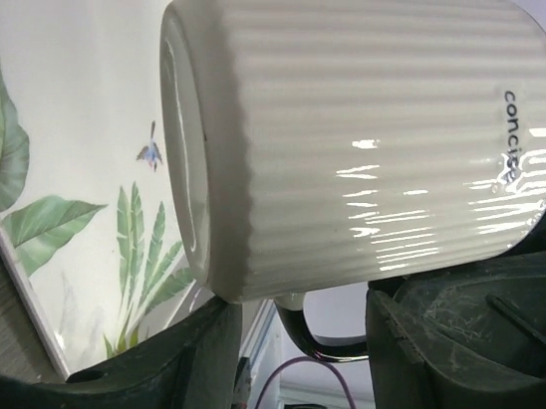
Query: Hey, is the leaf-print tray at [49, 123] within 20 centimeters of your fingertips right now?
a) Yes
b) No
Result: a) Yes
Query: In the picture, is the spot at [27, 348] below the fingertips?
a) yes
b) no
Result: a) yes
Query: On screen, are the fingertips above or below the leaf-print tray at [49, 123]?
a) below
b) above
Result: a) below
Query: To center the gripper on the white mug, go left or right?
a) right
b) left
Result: a) right
